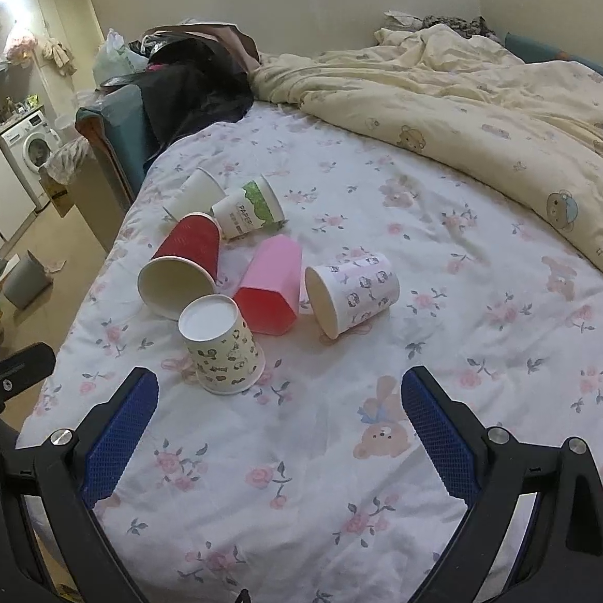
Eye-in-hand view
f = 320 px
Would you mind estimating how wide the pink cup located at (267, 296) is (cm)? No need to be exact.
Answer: 6cm
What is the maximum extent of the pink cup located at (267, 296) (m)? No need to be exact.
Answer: 0.10m
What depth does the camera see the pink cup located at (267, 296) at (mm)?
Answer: 288mm
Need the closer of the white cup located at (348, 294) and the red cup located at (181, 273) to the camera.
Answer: The white cup
